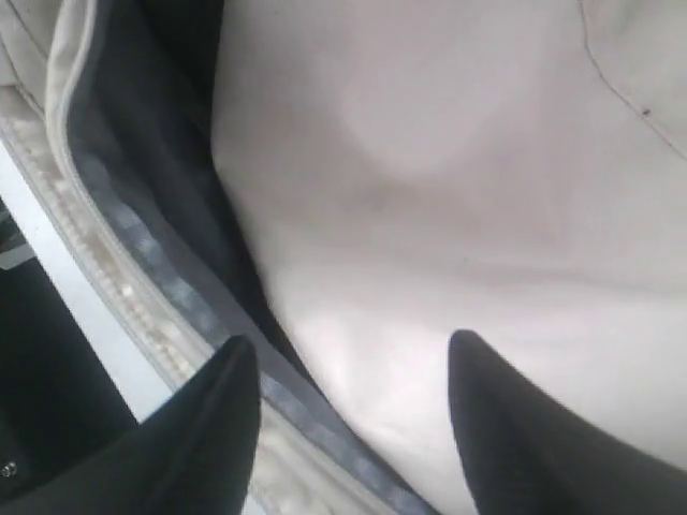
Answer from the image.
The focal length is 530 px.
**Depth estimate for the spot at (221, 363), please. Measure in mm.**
~103 millimetres

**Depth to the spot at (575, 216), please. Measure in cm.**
~23.1 centimetres

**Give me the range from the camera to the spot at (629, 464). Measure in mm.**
~67 millimetres

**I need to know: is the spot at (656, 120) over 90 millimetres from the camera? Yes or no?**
yes

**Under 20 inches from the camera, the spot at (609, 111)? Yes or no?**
yes

